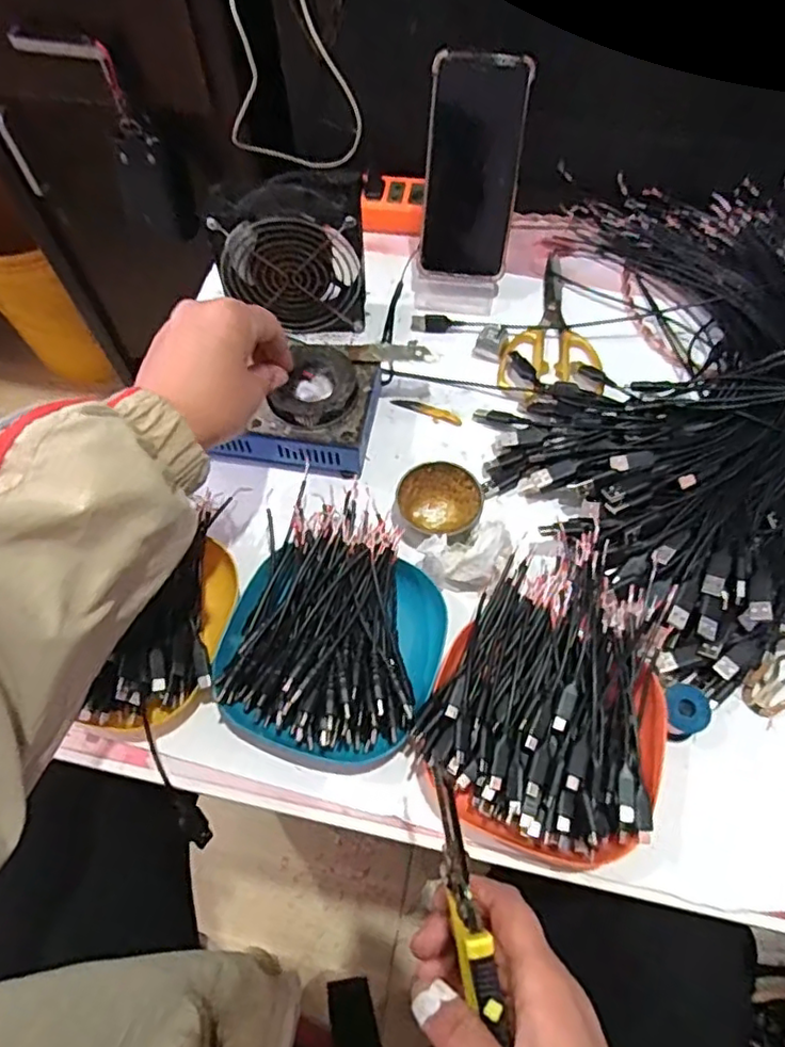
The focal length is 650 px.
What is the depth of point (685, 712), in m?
0.400
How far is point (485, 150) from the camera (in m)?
0.550
